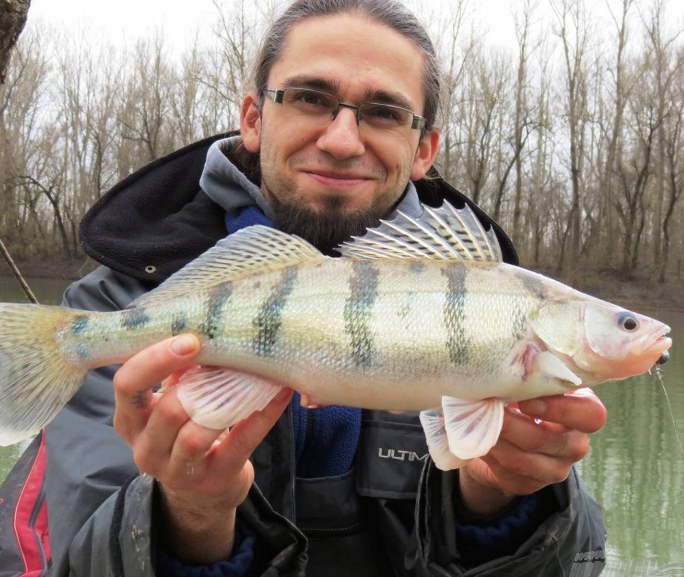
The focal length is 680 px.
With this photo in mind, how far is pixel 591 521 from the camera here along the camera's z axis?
2248 millimetres

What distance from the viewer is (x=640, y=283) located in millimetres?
24770

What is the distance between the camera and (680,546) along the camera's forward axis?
4.94m

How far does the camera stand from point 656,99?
84.9 ft

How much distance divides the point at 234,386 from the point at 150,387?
0.65 feet

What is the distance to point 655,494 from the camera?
6.02 meters

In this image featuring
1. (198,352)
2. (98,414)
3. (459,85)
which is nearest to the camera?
(198,352)

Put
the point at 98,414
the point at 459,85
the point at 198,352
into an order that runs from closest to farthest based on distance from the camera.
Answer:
1. the point at 198,352
2. the point at 98,414
3. the point at 459,85

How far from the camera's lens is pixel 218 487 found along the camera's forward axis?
5.32ft

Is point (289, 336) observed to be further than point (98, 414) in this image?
No

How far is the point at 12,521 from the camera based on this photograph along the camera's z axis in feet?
7.84

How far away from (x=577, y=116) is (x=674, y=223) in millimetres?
6634

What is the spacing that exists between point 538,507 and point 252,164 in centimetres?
172

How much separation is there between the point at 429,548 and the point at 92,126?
31018mm

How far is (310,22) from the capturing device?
2.53 meters

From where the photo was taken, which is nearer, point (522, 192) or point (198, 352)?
point (198, 352)

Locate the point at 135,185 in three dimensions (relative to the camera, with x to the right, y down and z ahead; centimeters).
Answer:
(-83, -41, 269)

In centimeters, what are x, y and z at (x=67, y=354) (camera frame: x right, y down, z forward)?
(-68, 16, 167)

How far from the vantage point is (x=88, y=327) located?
1678 millimetres

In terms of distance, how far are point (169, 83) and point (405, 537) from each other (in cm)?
2857

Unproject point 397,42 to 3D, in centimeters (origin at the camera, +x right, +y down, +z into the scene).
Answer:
(21, -91, 250)

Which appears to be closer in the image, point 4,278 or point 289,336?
point 289,336

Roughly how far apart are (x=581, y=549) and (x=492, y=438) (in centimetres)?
87
